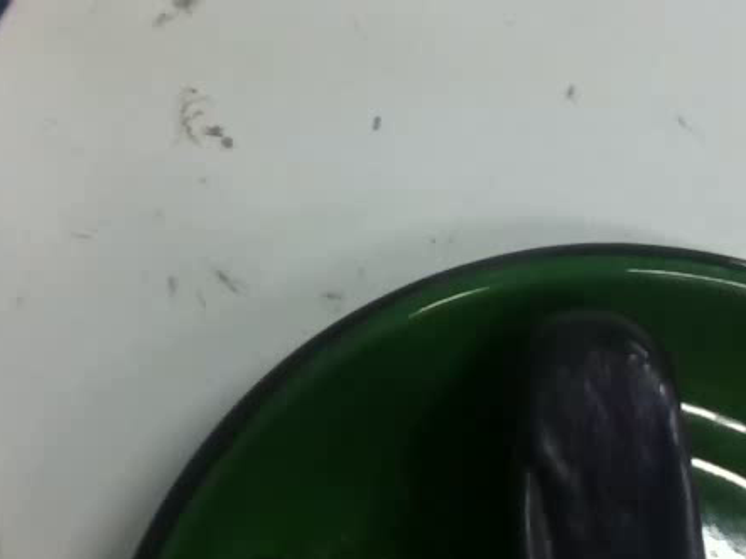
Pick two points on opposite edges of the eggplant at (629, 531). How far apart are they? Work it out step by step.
Physical span: about 3.4 cm
Endpoints: (519, 530), (700, 532)
Span in pixels = sqrt((700 - 519)^2 + (532 - 530)^2) = 181 px
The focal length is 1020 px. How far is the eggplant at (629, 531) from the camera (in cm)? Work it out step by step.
Distance = focal length * physical span / span in pixels = 1020 * 3.4 / 181 = 19.2 cm
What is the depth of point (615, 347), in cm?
20.6
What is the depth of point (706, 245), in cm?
26.6
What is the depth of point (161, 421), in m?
0.240
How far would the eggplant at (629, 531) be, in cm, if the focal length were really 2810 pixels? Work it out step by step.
Distance = focal length * physical span / span in pixels = 2810 * 3.4 / 181 = 52.8 cm
